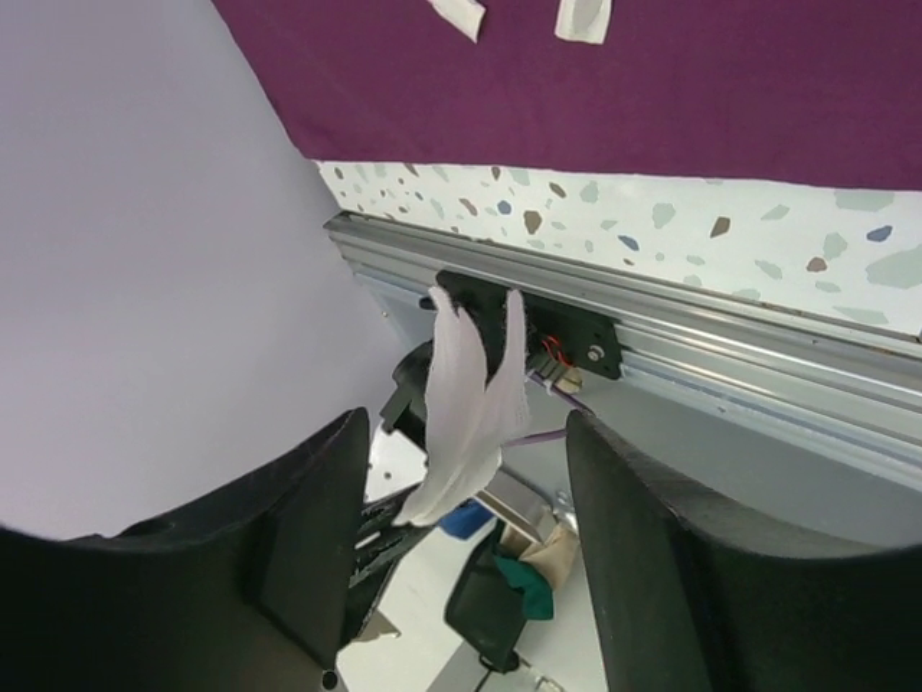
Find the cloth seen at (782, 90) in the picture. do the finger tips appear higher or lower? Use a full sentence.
In the picture, the finger tips appear lower than the cloth seen at (782, 90).
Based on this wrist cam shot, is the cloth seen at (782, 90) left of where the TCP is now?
nope
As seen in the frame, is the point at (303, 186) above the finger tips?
Yep.
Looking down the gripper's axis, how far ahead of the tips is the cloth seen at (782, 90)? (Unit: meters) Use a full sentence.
Looking down the gripper's axis, the fingertips are behind the cloth seen at (782, 90) by 0.149 meters.
